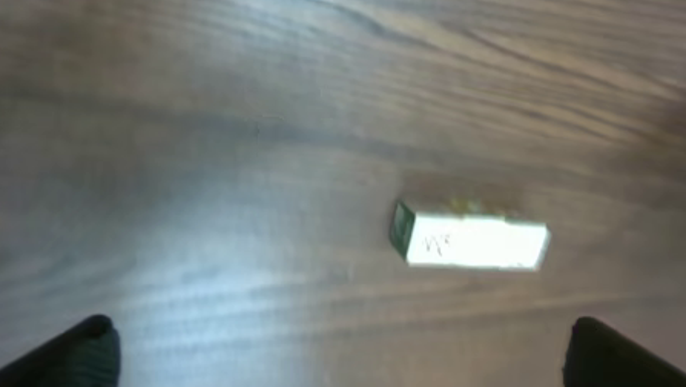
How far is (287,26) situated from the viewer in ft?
0.831

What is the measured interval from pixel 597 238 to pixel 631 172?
0.053m

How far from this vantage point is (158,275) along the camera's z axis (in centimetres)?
28.7

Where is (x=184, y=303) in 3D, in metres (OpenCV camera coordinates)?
(-0.094, 0.065, 0.298)

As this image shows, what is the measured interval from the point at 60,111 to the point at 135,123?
35 millimetres

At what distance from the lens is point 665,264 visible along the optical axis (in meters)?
0.395

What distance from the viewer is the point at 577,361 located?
92mm

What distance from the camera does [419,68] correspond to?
281mm

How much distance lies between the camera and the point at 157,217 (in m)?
0.274

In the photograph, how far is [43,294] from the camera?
27.3cm

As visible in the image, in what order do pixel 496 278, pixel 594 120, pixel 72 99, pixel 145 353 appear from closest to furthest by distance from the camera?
pixel 72 99
pixel 145 353
pixel 594 120
pixel 496 278

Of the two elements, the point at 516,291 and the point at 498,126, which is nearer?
the point at 498,126

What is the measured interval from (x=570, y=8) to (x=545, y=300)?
0.207 metres

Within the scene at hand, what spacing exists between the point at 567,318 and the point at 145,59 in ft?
1.141

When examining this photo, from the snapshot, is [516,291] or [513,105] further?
[516,291]

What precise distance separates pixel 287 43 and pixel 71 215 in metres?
0.146

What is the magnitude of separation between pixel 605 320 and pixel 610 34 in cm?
22.4

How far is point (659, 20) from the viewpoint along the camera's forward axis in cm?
31.0

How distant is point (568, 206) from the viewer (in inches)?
13.69

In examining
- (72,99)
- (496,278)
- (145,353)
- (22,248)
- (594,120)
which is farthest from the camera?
(496,278)

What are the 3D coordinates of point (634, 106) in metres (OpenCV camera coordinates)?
(0.194, -0.058, 0.330)

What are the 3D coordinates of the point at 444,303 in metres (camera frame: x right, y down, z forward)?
(0.070, 0.076, 0.351)
